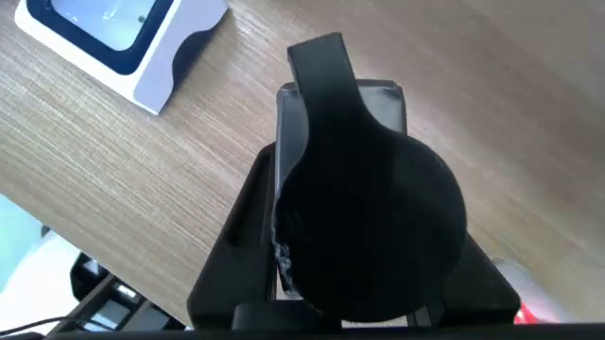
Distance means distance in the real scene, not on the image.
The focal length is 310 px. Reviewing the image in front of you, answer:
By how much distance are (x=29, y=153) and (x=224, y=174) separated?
15.9cm

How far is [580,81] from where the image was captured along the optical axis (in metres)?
0.259

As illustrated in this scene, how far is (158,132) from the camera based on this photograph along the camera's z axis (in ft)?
0.821

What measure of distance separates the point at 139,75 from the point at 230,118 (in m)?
0.072

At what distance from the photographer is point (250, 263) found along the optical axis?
0.253 ft

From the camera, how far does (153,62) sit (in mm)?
208

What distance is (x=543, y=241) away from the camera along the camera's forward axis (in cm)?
26.2

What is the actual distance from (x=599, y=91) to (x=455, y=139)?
13.0 centimetres

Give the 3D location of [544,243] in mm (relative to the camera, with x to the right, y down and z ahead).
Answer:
(209, 65, 262)

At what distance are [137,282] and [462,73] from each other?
32.0 cm

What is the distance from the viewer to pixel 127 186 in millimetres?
248

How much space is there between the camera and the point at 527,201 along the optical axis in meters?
0.260

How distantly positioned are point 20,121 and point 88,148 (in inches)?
2.36

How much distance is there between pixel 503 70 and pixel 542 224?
13.5cm

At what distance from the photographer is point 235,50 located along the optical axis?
0.252 meters

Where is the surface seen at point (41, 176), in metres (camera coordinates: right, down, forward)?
(-0.210, 0.007, 0.247)

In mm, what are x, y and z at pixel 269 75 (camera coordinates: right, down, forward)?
(-26, -76, 252)

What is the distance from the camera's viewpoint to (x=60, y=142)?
0.817 feet
